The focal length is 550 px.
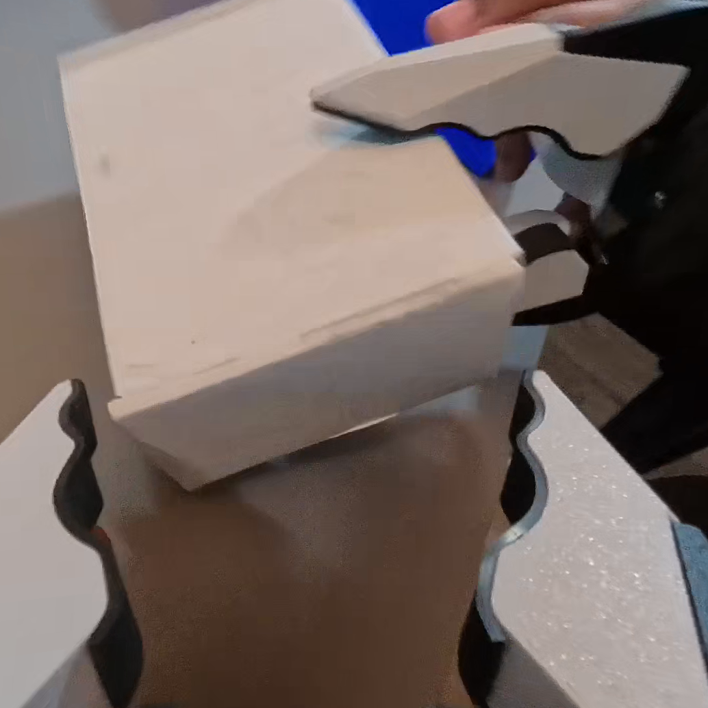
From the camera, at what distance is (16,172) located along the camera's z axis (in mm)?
225

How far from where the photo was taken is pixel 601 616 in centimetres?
7.1

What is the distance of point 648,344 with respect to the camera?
40.0 cm

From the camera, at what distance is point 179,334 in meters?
0.136

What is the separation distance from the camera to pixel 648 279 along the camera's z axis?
0.721 feet

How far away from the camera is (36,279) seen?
0.664 ft

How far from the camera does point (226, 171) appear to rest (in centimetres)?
16.2

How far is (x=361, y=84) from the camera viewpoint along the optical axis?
15.7cm
